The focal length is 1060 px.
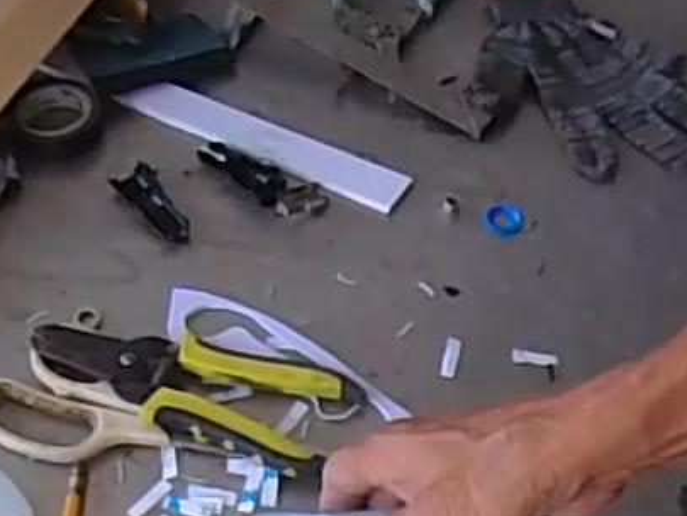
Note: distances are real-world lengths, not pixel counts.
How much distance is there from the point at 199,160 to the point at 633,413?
0.354 metres

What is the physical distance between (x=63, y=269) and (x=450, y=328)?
8.90 inches

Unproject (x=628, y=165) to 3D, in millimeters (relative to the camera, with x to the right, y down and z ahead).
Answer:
(182, -59, 683)

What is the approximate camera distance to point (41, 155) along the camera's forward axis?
2.188ft

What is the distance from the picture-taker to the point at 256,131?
680 millimetres

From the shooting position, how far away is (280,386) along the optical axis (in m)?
0.563

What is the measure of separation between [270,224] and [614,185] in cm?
22.0

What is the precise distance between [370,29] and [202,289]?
247 millimetres

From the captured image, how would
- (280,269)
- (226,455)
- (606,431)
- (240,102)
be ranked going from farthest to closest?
(240,102) > (280,269) > (226,455) > (606,431)

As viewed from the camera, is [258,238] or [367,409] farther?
[258,238]

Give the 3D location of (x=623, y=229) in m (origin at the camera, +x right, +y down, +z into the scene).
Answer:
(0.171, -0.017, 0.653)

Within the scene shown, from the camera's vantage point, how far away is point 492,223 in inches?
25.61

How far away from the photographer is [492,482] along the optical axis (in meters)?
0.404

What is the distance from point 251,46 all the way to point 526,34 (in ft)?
0.639

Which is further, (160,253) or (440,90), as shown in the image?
(440,90)

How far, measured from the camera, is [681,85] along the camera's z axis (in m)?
0.731

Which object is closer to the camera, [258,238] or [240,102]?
[258,238]

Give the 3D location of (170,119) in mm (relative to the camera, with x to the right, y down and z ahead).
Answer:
(-113, -90, 691)

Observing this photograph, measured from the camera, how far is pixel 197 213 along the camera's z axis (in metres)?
0.643

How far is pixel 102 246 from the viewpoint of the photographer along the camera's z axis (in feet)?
2.058

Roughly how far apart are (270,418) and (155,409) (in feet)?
0.206

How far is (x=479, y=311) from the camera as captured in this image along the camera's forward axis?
0.609m

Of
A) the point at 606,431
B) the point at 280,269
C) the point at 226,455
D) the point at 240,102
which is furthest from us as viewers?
the point at 240,102
